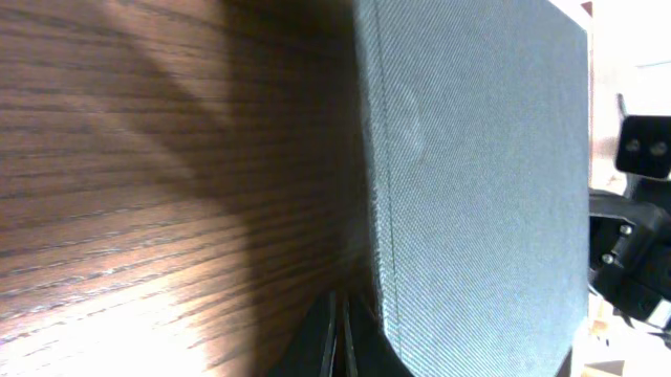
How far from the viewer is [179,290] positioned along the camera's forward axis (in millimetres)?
123

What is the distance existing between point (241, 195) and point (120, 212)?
0.044m

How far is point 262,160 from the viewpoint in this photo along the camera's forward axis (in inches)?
5.78

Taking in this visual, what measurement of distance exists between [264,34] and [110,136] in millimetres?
76

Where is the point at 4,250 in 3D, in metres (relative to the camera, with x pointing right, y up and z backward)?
(-0.088, -0.016, -0.089)

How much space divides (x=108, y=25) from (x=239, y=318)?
4.53 inches

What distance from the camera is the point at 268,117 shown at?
0.486ft

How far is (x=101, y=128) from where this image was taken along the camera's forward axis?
0.341 feet

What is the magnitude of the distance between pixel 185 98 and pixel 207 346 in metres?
0.094

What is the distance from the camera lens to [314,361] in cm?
6.3

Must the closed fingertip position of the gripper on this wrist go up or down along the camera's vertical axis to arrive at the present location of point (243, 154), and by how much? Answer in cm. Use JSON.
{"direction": "up", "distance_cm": 4.8}

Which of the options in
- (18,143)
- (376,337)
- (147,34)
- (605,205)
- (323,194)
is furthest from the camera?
(605,205)

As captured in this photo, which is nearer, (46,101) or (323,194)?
(46,101)

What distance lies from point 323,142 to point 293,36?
0.170ft

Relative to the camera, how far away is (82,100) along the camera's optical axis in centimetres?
10.0

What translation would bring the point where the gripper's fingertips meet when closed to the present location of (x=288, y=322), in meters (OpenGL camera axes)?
(-0.022, -0.029, -0.065)

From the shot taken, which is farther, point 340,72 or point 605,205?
point 605,205

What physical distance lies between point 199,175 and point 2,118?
0.179ft

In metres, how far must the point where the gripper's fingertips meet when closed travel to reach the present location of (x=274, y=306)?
0.068

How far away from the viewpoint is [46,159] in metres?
0.095

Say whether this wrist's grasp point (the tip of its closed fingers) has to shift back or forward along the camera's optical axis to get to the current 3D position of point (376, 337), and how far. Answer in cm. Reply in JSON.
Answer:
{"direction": "back", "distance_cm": 3.0}

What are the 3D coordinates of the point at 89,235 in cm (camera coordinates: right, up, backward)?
(-7.6, -1.4, -10.3)

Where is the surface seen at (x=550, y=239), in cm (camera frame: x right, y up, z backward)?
(11.8, -2.8, -18.7)

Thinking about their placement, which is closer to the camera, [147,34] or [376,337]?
[376,337]

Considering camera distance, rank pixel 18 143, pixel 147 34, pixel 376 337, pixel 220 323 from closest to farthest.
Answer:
1. pixel 376 337
2. pixel 18 143
3. pixel 147 34
4. pixel 220 323

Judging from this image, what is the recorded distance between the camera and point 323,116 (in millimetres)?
172

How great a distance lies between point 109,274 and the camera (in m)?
0.107
